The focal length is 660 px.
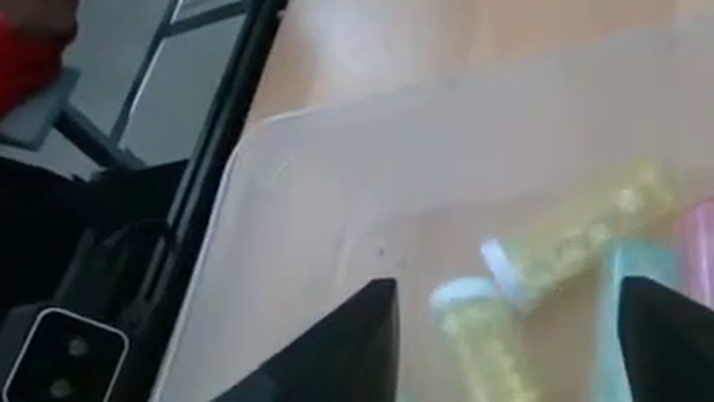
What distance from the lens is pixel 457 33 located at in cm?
31.6

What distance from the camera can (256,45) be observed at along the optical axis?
40.9 centimetres

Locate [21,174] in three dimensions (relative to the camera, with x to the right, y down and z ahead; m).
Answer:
(-0.390, -0.032, 0.851)

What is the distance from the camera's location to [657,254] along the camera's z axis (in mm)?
198

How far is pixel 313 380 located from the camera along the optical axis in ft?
0.237

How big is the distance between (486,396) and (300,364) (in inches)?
5.77

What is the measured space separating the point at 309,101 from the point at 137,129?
1.698 m

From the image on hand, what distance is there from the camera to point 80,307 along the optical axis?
32.2cm

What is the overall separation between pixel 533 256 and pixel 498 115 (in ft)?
0.231

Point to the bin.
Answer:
(482, 88)

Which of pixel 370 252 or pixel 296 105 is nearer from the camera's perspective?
pixel 370 252

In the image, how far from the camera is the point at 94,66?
2238mm

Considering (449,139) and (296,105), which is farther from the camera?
(296,105)

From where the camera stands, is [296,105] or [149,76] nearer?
[296,105]

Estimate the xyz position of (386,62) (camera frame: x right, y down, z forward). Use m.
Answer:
(0.016, -0.070, 0.337)

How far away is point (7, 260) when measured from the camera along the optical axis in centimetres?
63.8

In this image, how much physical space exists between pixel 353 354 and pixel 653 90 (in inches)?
7.99

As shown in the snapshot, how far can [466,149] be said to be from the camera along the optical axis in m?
0.275
